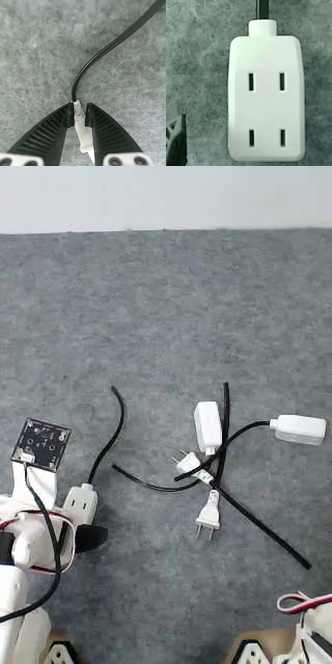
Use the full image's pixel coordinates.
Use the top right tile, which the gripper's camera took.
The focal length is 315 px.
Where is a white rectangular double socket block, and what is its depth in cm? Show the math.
Pixel: (267, 78)
Edge pixels: (266, 19), (266, 160)
Apparent span = 160 - 19 = 141 px
Physical span: about 5.2 cm
Distance from the camera = focal length * physical span / apparent span = 315 * 5.2 / 141 = 11.6 cm
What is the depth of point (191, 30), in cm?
14.3
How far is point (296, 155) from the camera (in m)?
0.112
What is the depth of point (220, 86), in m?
0.142
